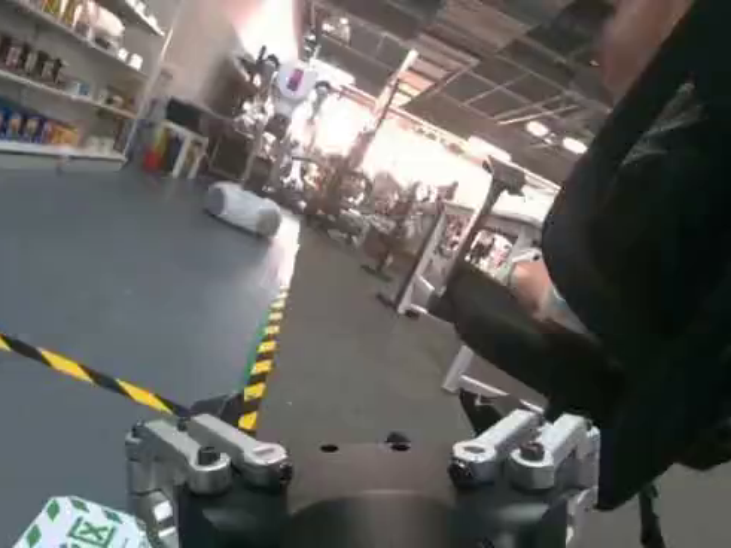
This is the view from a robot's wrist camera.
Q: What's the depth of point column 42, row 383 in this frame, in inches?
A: The camera is 32.5 inches from point column 42, row 383.
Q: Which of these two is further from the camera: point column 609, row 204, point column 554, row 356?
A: The farther one is point column 554, row 356.
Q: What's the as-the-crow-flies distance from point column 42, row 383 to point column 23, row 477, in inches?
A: Around 9.7 inches, point to point.
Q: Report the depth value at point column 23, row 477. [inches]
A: Roughly 24.5 inches from the viewpoint.
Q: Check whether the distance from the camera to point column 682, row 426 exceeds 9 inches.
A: Yes.
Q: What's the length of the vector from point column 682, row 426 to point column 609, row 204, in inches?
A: I'd say 10.0 inches.
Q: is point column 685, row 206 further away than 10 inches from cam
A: Yes.
